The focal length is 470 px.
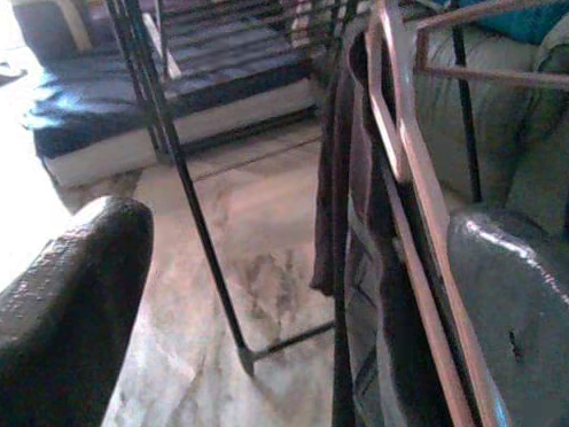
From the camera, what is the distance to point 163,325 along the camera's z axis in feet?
3.227

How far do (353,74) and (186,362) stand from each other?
788 millimetres

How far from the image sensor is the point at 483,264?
0.087m

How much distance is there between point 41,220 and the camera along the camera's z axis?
1.268 metres

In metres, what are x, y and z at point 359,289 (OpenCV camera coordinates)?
(0.044, 0.045, 0.277)

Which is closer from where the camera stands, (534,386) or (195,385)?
(534,386)

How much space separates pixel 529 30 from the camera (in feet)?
2.760

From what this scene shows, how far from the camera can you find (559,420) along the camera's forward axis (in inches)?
2.70

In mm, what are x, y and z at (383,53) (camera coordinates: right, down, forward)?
(47, -75, 219)

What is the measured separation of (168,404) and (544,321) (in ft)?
2.935

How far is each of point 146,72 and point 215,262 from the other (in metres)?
0.325

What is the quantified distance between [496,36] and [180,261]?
0.824 m

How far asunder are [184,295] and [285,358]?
0.276 metres

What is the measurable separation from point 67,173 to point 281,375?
85.3 cm

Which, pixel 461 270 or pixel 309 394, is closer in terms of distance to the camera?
pixel 461 270

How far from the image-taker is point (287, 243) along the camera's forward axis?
112.3 cm

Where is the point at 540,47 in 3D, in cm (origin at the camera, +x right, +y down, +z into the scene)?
(44.9, -29.1, 82.1)

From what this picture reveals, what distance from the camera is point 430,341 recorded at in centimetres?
15.4

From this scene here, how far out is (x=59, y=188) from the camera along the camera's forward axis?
1364 millimetres

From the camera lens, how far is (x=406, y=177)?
0.195 m

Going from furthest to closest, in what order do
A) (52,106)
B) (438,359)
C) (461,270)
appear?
(52,106)
(438,359)
(461,270)

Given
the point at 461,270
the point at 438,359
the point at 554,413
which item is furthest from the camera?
the point at 438,359
